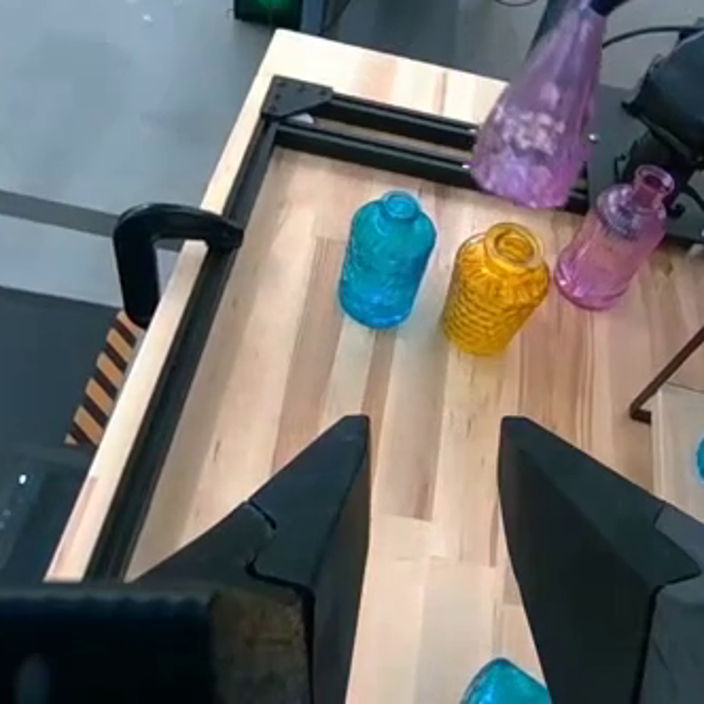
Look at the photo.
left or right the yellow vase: Right
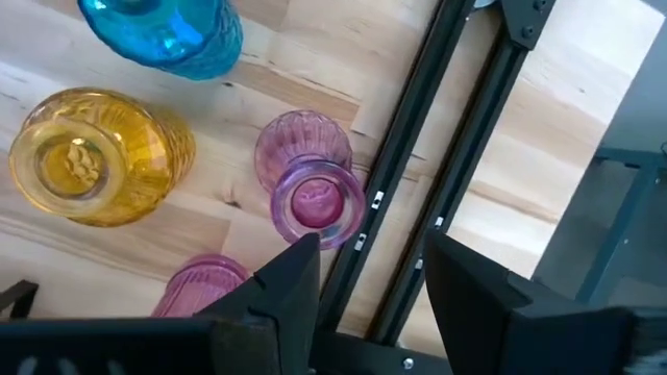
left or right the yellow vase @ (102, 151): Left
